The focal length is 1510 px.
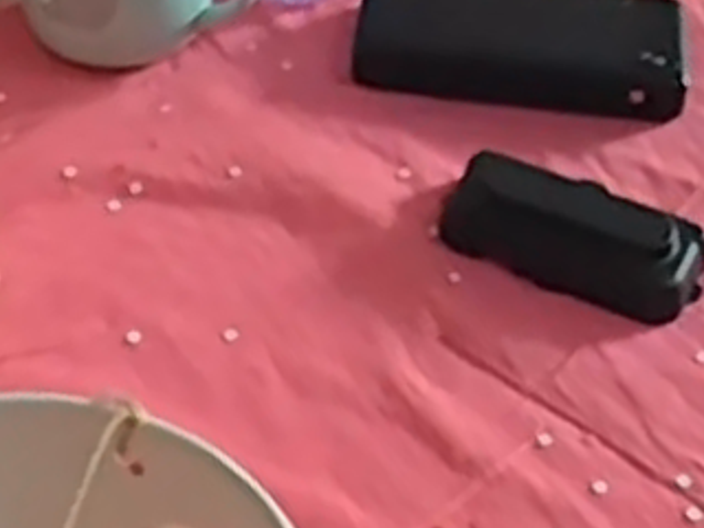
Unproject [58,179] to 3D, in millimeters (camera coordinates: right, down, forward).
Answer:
(-129, -37, 660)

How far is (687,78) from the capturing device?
715 millimetres

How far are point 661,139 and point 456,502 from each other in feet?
0.763

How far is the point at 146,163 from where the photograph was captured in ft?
2.192

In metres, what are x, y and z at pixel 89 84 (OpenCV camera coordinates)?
(-0.125, -0.085, 0.712)

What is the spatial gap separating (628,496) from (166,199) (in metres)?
0.234

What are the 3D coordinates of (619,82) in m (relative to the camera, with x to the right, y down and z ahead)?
(0.126, -0.086, 0.708)

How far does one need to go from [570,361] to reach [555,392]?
0.055ft

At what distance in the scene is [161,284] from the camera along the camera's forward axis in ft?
2.057

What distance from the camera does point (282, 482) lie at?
55.1cm

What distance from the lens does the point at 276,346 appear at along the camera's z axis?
0.603 metres

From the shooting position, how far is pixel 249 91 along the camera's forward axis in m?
0.708

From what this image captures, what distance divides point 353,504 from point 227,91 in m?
0.234

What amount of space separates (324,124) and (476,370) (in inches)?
6.13

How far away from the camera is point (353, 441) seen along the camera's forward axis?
57.3 centimetres

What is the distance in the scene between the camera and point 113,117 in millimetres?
690

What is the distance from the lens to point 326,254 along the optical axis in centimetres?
64.0

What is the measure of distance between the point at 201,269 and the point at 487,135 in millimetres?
154
